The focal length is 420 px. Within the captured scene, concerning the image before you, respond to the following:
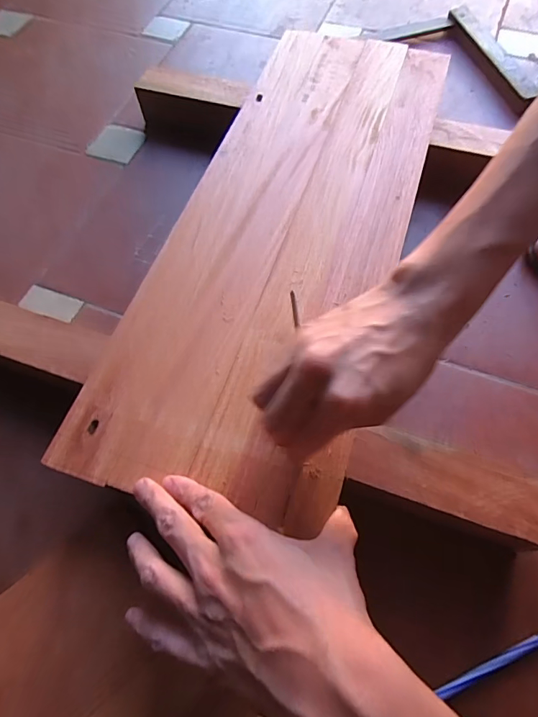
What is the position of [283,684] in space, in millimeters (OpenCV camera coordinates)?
(7, 146, 188)

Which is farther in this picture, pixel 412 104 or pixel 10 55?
pixel 10 55

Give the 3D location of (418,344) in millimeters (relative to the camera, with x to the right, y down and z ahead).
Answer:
(87, -8, 244)

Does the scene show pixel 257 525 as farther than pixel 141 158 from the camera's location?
No

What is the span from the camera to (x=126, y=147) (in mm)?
629

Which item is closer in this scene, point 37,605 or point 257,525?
point 257,525

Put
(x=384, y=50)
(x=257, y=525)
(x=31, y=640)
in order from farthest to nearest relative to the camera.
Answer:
(x=384, y=50) > (x=31, y=640) > (x=257, y=525)

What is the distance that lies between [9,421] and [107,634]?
235 mm

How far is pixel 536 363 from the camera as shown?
45.5cm

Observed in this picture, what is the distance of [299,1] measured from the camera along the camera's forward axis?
785 millimetres

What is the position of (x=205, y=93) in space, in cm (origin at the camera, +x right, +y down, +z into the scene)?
(-8.8, -36.8, 58.8)

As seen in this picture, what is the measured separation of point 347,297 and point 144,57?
2.136 feet

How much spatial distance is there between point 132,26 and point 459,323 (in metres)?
0.845

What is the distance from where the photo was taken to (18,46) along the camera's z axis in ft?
2.500

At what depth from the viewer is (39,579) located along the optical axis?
12.83 inches

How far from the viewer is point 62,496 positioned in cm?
36.0

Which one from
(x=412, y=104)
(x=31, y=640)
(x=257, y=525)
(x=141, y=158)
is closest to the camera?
(x=257, y=525)

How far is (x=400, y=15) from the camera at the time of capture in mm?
767

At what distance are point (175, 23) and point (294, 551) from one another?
0.919 m

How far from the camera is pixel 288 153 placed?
45.9cm

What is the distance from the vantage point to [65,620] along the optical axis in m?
0.312

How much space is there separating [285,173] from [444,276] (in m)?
0.259

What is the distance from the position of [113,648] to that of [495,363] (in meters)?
0.439
